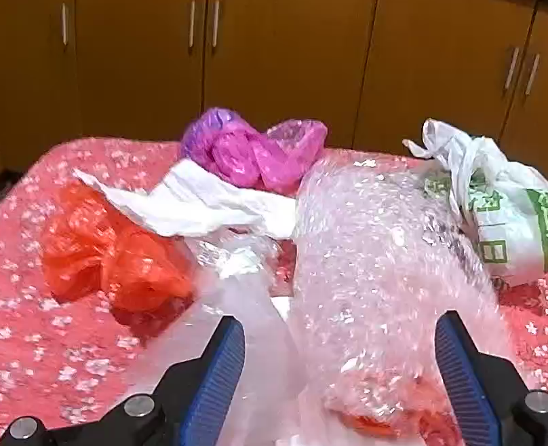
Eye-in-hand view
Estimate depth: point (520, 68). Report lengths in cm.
Approximately 83.1 cm

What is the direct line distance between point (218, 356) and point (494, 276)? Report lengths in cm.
Approximately 22.7 cm

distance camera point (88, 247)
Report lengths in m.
Approximately 0.250 m

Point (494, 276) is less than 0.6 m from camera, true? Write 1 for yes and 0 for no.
1

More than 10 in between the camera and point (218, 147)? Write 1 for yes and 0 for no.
1

